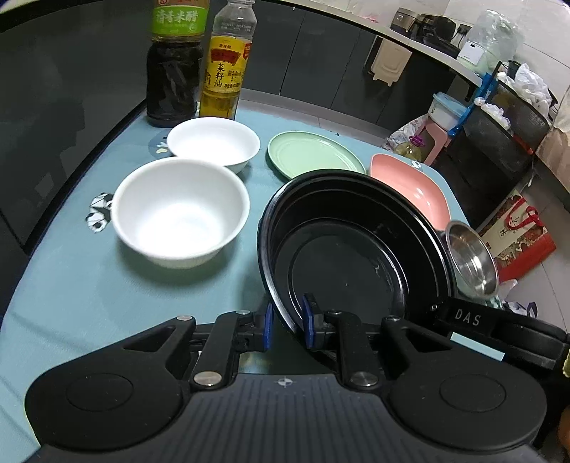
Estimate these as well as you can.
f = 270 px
From where the picture was taken, the large black bowl at (349, 249) is about 22.1 cm away.
Depth-wise, of the steel bowl at (470, 260) and the blue tablecloth at (89, 292), the nearer is the blue tablecloth.
Of the spot at (216, 86) and the green plate at (314, 153), the camera is farther from the green plate at (314, 153).
